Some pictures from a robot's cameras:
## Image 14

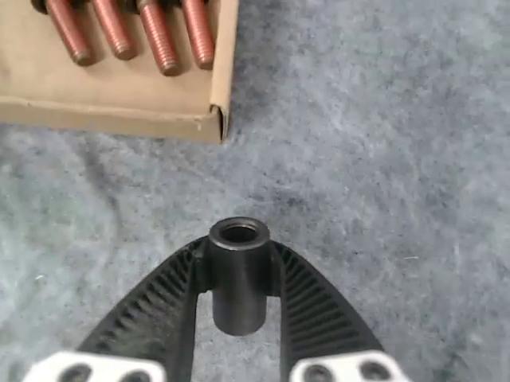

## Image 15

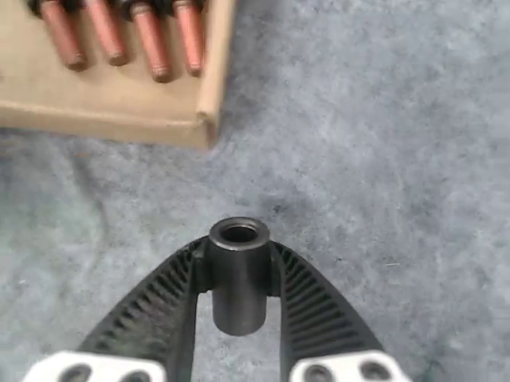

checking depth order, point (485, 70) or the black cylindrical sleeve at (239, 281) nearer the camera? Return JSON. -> {"answer": "black cylindrical sleeve at (239, 281)"}
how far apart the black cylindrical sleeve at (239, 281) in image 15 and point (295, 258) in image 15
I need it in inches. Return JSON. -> {"answer_in": 0.8}
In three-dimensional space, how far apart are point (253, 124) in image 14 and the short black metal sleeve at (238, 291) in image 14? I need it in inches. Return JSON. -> {"answer_in": 3.0}
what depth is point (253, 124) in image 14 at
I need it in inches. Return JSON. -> {"answer_in": 6.3}
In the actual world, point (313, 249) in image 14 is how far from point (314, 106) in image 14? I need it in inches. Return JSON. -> {"answer_in": 2.6}
